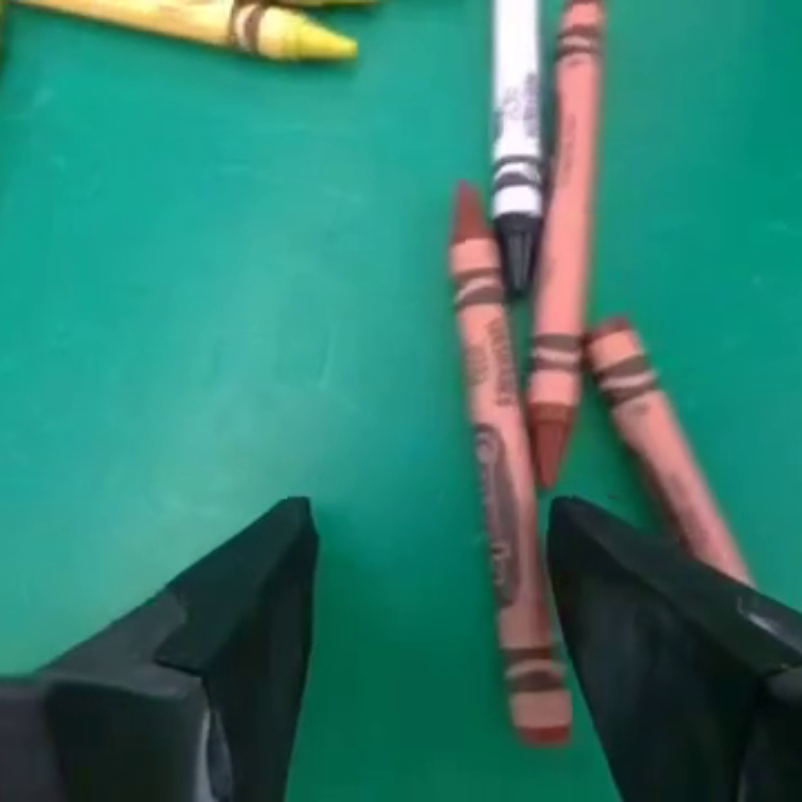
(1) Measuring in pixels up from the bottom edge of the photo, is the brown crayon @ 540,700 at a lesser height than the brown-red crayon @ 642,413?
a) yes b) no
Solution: a)
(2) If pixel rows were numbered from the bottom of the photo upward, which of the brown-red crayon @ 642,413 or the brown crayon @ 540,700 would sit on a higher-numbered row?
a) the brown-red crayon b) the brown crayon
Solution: a)
